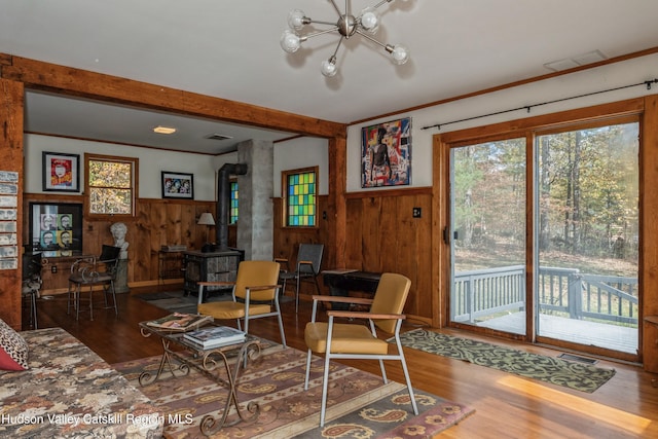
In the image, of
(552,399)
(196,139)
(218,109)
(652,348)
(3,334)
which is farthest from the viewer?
(196,139)

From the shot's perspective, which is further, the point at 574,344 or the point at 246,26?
the point at 574,344

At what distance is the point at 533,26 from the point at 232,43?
218 cm

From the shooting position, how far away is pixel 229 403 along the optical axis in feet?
7.81

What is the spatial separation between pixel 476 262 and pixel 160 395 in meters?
3.32

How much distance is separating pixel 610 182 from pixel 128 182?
7.18m

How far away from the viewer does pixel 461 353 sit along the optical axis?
12.5ft

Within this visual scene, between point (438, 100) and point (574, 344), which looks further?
point (438, 100)

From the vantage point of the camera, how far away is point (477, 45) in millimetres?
3289

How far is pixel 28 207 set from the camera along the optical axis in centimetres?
660

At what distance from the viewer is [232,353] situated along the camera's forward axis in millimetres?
3756

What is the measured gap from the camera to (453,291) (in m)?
4.80

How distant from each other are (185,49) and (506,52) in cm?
256

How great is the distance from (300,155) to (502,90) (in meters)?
3.34

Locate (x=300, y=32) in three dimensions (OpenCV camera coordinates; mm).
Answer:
(-208, -1375, 3127)

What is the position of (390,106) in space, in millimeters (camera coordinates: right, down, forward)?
(721, -1334, 5020)

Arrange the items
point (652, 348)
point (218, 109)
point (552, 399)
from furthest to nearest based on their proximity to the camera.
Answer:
point (218, 109) → point (652, 348) → point (552, 399)

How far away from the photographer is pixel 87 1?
264 cm

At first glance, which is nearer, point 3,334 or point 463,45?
point 3,334

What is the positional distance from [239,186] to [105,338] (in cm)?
360

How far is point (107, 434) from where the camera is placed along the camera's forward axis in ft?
5.13

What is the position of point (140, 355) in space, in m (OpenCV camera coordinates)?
(-1.65, 1.19, 3.73)

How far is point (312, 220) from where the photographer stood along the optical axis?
6.68 metres
